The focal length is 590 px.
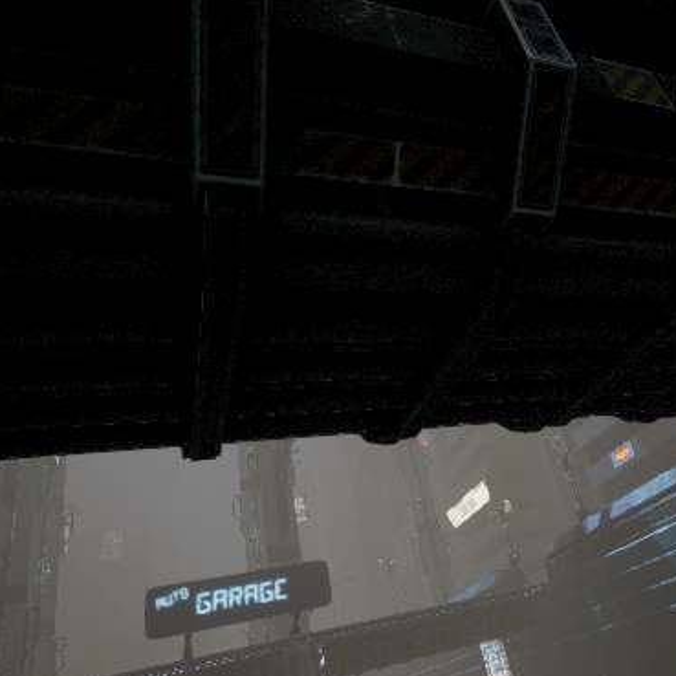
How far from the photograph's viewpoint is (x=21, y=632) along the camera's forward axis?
35.7 metres

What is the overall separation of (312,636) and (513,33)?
1219 inches

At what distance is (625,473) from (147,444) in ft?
133

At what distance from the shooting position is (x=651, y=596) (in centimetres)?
2280

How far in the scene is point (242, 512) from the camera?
5235 centimetres

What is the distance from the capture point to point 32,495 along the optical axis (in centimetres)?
3980

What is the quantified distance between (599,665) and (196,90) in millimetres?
32116

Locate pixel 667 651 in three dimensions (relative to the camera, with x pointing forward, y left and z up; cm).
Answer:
(2216, -1382, -1311)

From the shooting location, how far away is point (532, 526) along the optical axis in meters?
55.9

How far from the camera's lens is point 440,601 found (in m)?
50.6

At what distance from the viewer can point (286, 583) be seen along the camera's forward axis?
27.4 meters

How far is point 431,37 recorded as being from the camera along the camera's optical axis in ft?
8.38

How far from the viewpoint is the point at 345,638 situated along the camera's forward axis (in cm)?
2847

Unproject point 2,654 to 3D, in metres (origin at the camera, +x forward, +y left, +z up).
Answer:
(34.87, 17.54, -17.18)

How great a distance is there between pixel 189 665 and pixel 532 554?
120 ft

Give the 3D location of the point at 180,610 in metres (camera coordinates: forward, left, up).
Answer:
(26.07, 6.34, -11.59)
